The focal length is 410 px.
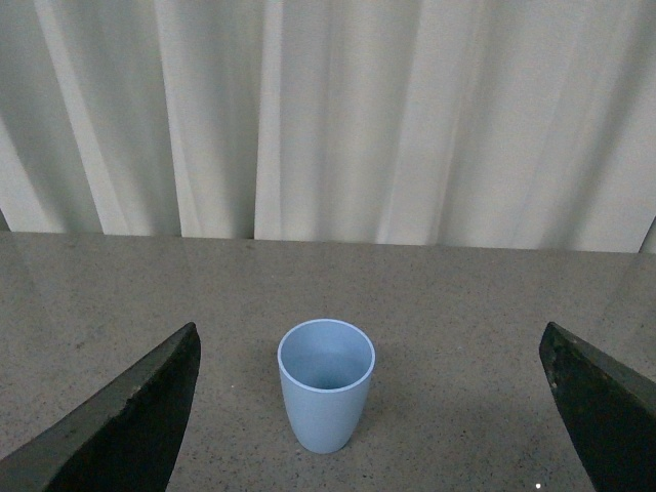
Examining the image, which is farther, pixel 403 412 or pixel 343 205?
pixel 343 205

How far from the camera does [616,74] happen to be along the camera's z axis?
0.536 m

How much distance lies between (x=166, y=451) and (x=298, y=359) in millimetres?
277

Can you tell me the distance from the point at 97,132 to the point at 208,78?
0.176 m

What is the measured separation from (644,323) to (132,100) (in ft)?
2.455

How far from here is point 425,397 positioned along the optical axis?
410 mm

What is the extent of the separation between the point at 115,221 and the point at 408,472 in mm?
568

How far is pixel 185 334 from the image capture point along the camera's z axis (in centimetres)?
9.2

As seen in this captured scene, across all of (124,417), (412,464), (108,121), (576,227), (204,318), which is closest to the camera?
(124,417)

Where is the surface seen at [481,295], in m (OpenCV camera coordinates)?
(0.210, 0.060, 0.558)

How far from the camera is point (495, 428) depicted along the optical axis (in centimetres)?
37.9

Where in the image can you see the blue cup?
(326, 384)

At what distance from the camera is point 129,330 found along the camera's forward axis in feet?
1.588

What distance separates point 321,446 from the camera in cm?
34.5

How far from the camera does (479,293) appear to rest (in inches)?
22.14

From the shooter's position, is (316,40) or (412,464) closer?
(412,464)

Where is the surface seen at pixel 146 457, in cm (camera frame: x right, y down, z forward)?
(-3.4, 3.9, 7.6)

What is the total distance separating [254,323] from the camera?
0.498 metres
